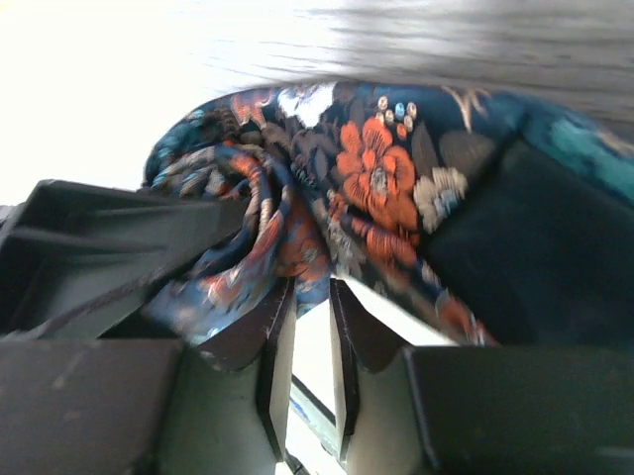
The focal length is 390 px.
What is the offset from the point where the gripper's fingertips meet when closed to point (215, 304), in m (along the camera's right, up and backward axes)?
(-0.031, -0.004, 0.021)

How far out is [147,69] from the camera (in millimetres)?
216

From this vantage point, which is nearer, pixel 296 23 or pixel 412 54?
pixel 412 54

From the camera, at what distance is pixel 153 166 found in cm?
16.0

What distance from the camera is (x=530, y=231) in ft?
0.24

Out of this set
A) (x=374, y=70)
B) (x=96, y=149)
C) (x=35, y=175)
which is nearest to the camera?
(x=374, y=70)

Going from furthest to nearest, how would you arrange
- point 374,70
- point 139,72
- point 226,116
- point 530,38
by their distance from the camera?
point 139,72, point 226,116, point 374,70, point 530,38

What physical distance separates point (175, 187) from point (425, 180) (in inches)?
4.10

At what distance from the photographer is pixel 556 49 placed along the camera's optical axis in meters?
0.06

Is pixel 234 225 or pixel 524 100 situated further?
pixel 234 225

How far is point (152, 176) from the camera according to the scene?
159 mm

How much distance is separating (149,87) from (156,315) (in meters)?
0.16

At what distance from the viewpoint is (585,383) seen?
0.105 ft

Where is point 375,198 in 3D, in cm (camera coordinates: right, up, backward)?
(1.6, 1.0, -10.5)

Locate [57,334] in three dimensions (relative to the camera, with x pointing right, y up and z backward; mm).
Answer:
(-78, -30, -115)

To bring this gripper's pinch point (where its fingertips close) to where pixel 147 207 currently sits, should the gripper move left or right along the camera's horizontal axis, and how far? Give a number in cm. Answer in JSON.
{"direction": "left", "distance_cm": 6.3}

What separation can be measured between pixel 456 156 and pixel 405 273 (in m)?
0.04

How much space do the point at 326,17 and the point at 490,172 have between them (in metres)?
0.06

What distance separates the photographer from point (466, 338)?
9.7 centimetres

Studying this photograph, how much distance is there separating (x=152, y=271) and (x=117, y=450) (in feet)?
0.36

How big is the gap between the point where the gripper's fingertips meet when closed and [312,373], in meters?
0.19

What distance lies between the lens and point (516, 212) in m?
0.07

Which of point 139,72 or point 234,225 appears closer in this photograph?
point 234,225

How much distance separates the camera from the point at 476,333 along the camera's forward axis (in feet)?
0.31

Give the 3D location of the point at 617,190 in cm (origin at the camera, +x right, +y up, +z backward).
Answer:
(4.7, 0.7, -6.1)

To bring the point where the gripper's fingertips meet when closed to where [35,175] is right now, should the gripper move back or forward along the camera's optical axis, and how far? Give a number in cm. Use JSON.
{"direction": "forward", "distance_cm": 54.9}

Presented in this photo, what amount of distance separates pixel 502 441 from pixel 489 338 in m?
0.07
